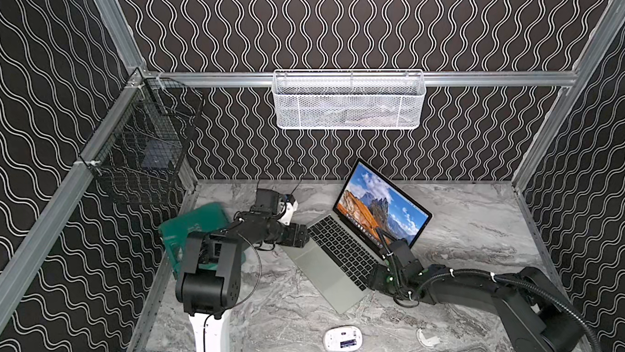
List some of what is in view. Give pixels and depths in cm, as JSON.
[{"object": "black wire basket", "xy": [149, 142], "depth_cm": 100.4}, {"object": "white wire mesh basket", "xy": [315, 99], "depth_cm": 104.0}]
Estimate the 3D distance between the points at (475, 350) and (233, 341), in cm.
61.4
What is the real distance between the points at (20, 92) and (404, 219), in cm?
85.1
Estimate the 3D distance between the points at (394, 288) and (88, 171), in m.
0.71
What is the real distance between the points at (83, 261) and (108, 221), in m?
0.12
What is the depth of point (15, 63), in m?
0.58
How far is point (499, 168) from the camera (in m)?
1.23
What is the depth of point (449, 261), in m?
1.03
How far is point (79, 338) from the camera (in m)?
0.73
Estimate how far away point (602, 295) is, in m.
0.87
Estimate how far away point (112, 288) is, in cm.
84.2
